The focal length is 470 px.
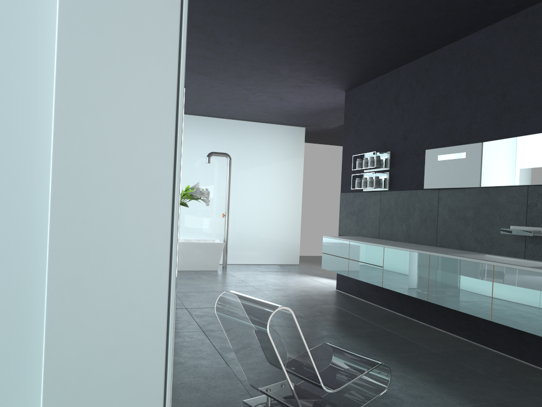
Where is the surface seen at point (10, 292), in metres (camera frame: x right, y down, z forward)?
(-0.50, 0.15, 0.90)

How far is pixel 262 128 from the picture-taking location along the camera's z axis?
12.5m

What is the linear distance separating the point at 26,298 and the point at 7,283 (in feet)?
0.80

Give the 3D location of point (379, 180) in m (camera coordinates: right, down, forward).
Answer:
(1.71, -0.53, 7.42)

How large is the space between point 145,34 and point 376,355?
429 cm

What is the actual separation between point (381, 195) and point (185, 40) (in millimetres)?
6408

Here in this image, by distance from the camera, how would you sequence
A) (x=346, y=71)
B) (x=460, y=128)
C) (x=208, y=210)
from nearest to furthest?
(x=460, y=128), (x=346, y=71), (x=208, y=210)

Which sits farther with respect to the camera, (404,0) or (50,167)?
(404,0)

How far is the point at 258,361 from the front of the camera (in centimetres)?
326

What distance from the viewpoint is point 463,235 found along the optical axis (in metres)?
5.83

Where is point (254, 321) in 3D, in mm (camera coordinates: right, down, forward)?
(-104, 694, 3027)

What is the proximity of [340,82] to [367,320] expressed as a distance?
13.8 ft

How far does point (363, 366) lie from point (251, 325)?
1.09m

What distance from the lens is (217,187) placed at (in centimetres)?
1212

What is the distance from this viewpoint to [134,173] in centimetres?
152

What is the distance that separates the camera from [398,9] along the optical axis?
525 centimetres

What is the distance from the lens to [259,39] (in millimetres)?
6382

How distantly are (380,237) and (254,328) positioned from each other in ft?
16.2

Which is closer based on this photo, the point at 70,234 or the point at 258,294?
the point at 70,234

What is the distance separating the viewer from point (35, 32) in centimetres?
106

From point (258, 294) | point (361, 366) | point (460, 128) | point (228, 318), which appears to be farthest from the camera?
point (258, 294)

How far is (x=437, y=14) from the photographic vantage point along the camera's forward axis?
5.33 m

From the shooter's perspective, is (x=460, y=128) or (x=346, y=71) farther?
(x=346, y=71)
